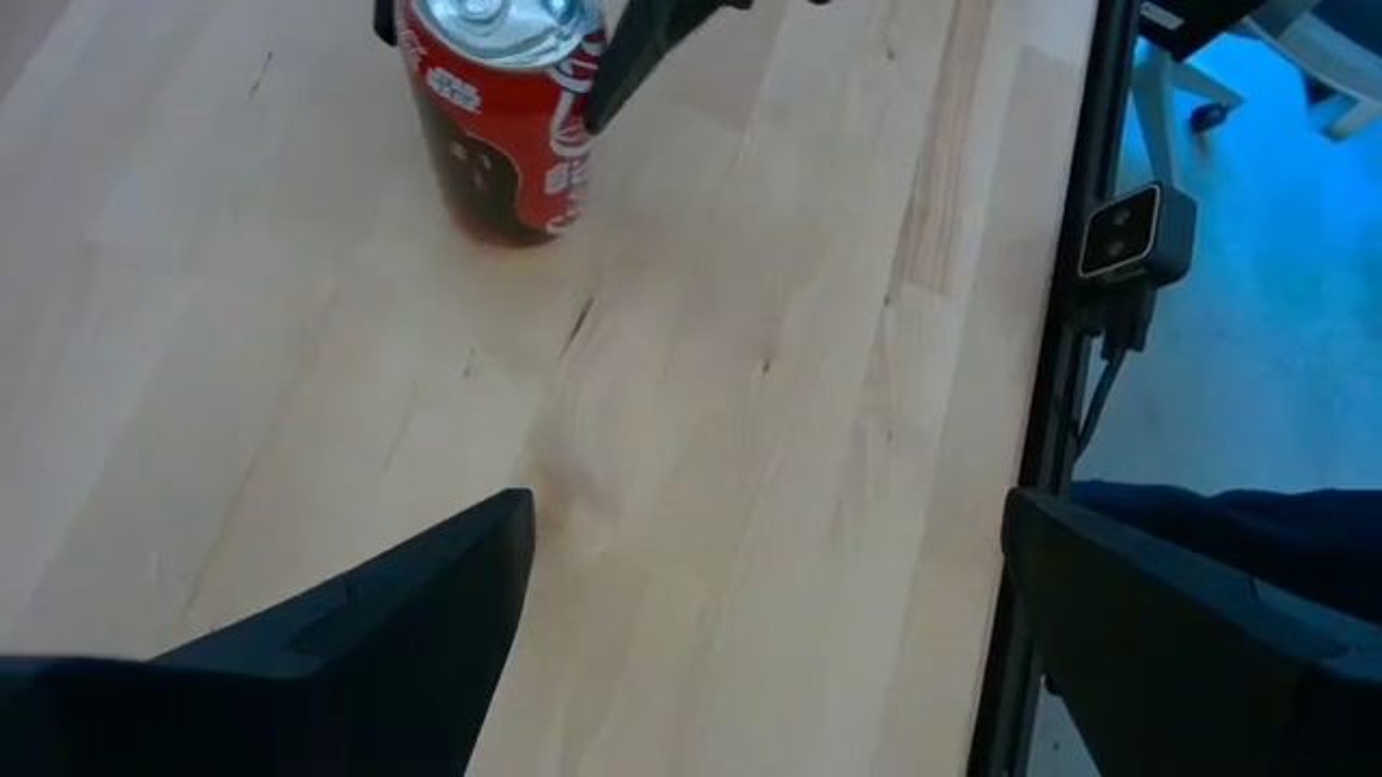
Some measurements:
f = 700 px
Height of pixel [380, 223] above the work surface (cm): 0.0
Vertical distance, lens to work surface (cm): 30.3
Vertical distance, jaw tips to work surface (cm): 19.8
